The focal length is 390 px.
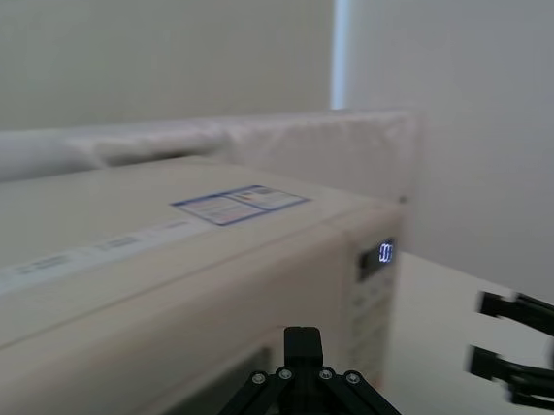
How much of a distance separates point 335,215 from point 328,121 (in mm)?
434

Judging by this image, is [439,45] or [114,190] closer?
[114,190]

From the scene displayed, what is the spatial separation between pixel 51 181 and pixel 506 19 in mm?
793

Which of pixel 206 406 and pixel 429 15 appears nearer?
pixel 206 406

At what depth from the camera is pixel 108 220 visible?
0.257 meters

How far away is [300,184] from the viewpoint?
0.360 metres

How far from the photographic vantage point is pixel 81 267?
190mm

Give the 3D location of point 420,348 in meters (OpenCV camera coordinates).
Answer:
(0.190, 0.187, 0.510)

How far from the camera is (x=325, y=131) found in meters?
0.678

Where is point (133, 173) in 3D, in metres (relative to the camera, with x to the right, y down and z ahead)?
(-0.149, -0.036, 0.398)

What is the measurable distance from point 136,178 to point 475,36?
2.327 ft

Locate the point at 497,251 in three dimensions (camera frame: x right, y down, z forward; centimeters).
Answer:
(46.5, 9.3, 80.7)

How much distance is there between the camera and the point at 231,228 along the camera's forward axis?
0.248 m

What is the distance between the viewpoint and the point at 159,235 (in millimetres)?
234

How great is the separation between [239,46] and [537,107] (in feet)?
1.839

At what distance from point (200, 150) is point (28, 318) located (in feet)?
1.237

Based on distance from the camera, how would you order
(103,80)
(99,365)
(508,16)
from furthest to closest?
(508,16), (103,80), (99,365)

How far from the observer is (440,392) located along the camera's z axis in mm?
437

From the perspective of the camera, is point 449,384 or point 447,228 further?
point 447,228

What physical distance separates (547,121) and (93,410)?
0.826 m

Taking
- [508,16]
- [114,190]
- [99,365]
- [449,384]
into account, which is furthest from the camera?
[508,16]

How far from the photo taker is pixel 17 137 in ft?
1.230

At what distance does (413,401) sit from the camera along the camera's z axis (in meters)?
0.425
